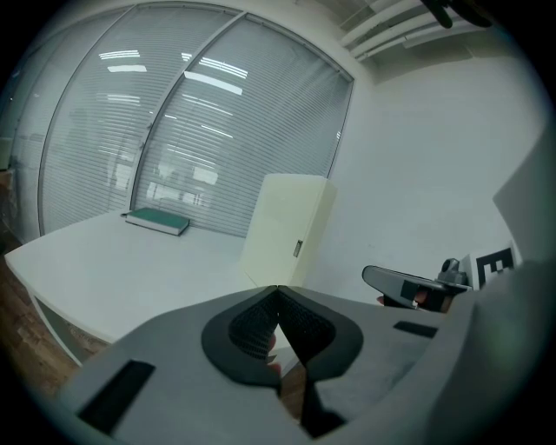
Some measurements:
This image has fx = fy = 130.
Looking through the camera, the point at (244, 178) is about 67.0 centimetres away.
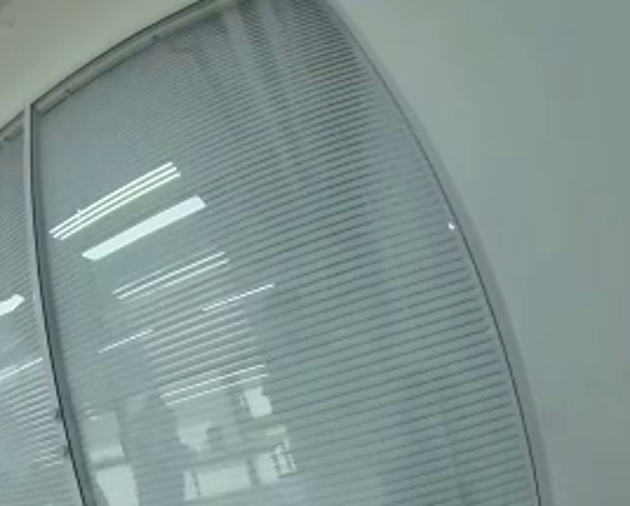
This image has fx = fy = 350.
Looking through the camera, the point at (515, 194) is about 75.4 centimetres away.
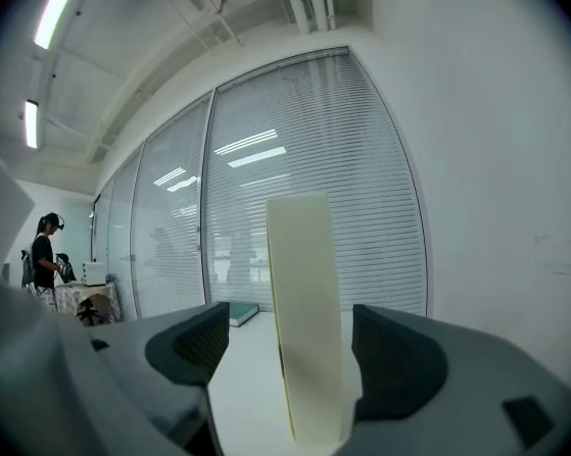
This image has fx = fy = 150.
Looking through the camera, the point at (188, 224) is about 87.3 centimetres away.
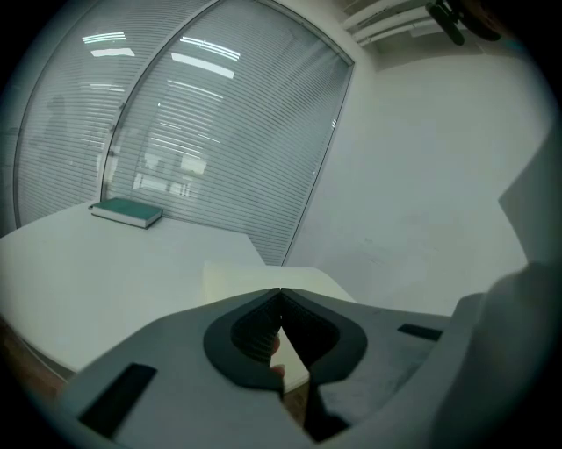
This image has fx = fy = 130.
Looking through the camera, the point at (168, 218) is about 48.5 centimetres away.
